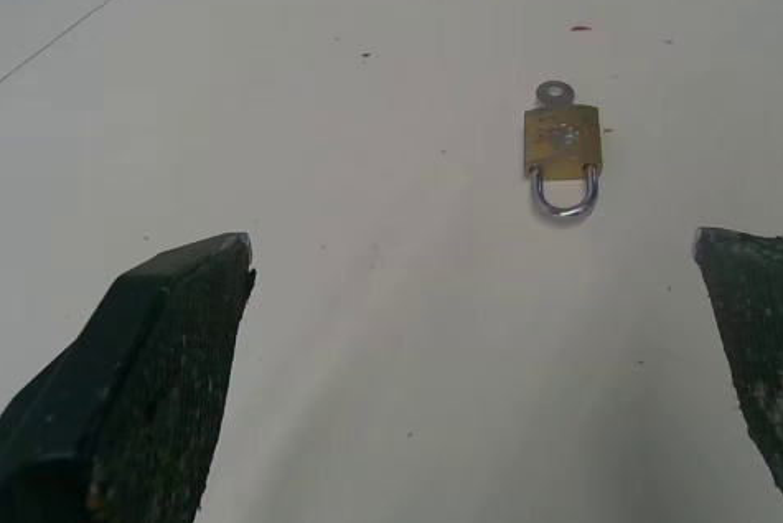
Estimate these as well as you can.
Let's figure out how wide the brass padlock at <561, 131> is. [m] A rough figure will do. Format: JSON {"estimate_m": 0.02}
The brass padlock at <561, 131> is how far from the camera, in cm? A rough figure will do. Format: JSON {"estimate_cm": 19}
